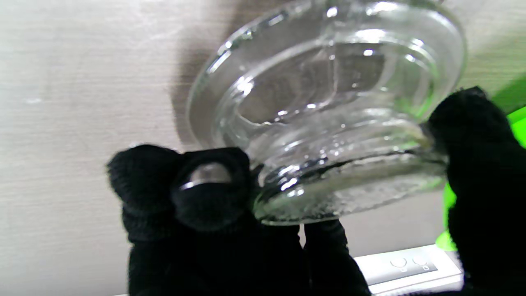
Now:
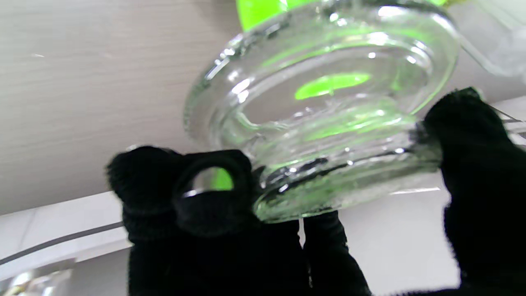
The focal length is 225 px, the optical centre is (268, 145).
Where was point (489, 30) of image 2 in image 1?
out of view
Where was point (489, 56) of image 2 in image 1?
out of view
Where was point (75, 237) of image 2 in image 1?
out of view
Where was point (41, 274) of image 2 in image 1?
out of view
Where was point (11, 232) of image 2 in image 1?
out of view
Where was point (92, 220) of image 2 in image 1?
out of view
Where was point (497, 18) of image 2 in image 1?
out of view
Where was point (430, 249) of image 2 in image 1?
out of view
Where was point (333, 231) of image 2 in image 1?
on the gripper
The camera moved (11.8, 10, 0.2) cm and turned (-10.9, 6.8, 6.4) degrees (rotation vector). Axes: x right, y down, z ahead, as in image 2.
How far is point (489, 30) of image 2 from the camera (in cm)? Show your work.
In image 1: out of view, so can't triangulate
Depth by eye ≈ 33.3 cm
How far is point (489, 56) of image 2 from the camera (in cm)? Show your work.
In image 1: out of view, so can't triangulate
Depth by eye ≈ 39.5 cm
